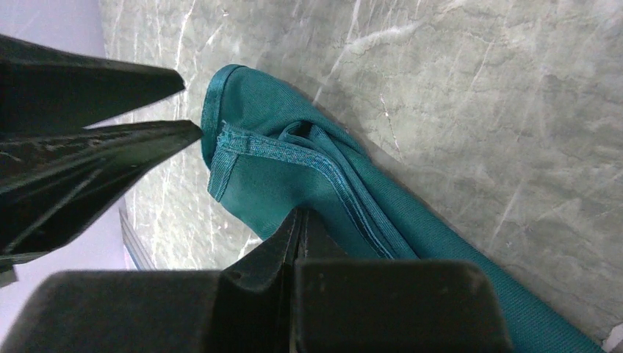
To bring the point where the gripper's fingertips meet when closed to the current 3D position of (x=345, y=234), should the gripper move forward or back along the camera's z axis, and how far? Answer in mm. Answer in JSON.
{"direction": "back", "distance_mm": 21}

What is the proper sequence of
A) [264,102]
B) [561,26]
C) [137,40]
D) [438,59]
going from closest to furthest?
[561,26] < [438,59] < [264,102] < [137,40]

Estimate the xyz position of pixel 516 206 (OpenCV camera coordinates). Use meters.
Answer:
(0.058, 0.009, 0.091)

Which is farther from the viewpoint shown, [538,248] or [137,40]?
[137,40]

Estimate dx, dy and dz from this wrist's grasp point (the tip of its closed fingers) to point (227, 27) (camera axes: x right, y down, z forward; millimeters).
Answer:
(-46, -103, 33)

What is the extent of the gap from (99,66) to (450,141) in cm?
12.8

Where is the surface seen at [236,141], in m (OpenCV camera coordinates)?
(-0.037, -0.015, 0.145)

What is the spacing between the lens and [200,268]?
1.007 feet

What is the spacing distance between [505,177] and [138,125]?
12.8 centimetres

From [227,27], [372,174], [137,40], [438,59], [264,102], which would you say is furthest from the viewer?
[137,40]

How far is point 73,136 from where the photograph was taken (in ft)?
0.35

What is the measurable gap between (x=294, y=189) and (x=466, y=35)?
8.6cm

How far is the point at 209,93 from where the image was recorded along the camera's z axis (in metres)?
0.16

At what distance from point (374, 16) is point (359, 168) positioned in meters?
0.05

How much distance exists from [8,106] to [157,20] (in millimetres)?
174

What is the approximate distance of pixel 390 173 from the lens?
12.1cm

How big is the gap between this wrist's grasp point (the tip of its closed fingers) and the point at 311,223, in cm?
3.2

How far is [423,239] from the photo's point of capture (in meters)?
0.11

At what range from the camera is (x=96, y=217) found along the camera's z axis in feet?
0.45

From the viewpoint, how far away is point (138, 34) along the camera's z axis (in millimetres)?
293

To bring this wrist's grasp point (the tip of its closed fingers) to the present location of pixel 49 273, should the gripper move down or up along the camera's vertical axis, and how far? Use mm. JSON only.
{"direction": "down", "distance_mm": 139}

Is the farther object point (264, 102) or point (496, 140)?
point (264, 102)

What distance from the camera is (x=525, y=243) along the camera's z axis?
9.2 centimetres

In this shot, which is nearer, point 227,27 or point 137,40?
point 227,27

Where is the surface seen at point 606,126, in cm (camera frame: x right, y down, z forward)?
(6.8, -1.1, 7.4)

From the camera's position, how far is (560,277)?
8.7 cm

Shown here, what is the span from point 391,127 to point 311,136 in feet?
0.11
